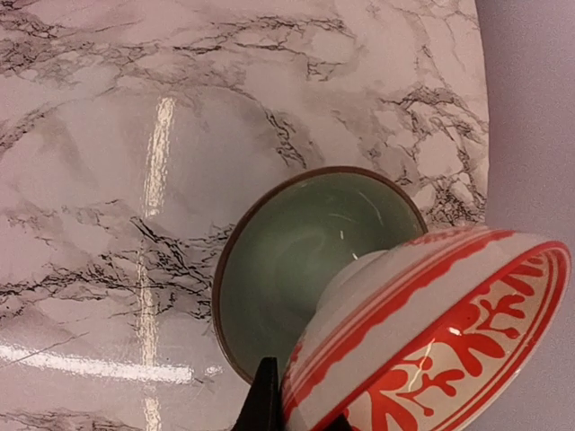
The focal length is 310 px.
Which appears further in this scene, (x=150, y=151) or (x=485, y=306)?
(x=150, y=151)

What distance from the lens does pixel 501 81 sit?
10.06 inches

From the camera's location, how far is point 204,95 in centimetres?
17.5

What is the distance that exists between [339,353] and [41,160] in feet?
0.616

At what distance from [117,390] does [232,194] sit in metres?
0.154

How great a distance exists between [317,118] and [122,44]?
13.6 centimetres

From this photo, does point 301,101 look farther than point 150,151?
Yes

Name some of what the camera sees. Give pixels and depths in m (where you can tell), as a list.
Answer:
- pale green bowl [296, 260]
- red-and-white bowl [440, 341]: 0.115 m

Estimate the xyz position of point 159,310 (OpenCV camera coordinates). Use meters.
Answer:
(-0.073, 0.059, 0.173)

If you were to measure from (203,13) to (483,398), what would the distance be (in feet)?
0.871

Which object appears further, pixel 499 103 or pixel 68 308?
pixel 499 103

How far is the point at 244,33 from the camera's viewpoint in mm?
180

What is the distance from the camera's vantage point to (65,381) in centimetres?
15.3

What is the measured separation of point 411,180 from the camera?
8.86 inches

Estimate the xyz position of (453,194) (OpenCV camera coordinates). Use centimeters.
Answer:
(15.1, -1.6, 24.1)

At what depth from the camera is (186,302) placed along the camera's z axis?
178 mm

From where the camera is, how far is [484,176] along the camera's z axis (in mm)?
255

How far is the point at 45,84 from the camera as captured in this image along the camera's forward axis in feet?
0.468
